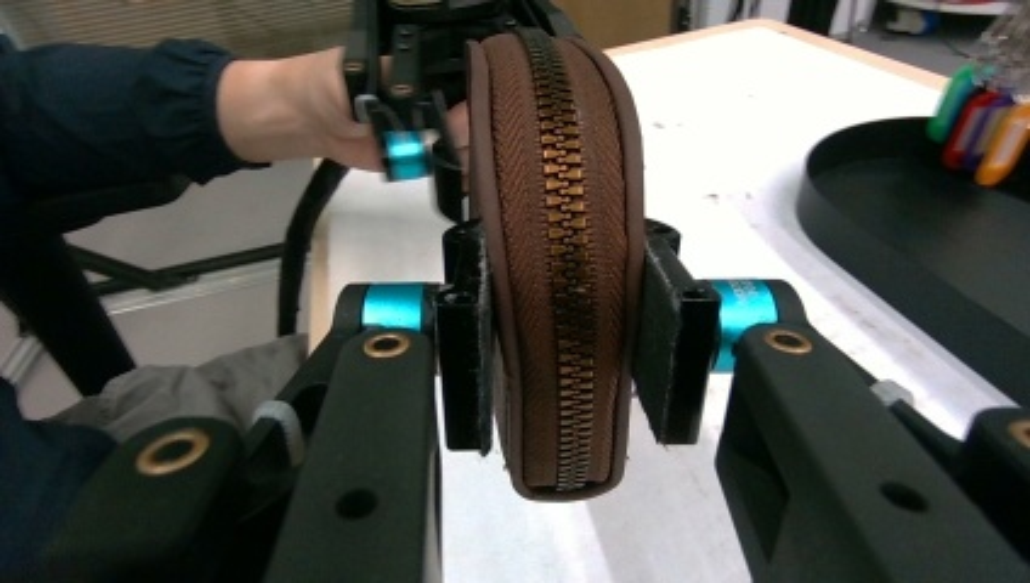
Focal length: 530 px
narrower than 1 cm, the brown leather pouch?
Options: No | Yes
No
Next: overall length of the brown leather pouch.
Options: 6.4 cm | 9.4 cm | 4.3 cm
9.4 cm
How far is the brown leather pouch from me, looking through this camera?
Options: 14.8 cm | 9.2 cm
9.2 cm
